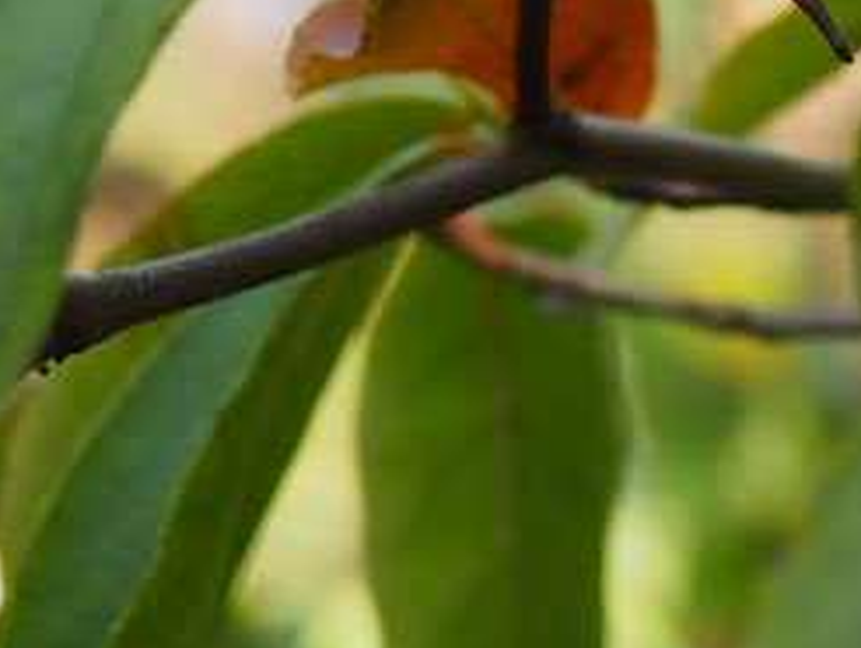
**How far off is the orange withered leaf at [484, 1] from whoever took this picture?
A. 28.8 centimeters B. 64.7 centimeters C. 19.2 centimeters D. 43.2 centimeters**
C

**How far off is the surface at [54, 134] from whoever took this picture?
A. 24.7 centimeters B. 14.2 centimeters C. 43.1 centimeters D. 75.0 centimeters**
B

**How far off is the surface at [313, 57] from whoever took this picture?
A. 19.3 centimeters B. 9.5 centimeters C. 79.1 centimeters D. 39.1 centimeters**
A

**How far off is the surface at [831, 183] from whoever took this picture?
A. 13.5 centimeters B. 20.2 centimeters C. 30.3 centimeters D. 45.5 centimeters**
B

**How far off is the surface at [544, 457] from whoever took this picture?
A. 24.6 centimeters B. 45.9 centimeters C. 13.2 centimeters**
A

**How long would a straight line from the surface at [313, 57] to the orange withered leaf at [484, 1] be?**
1.0 centimeters

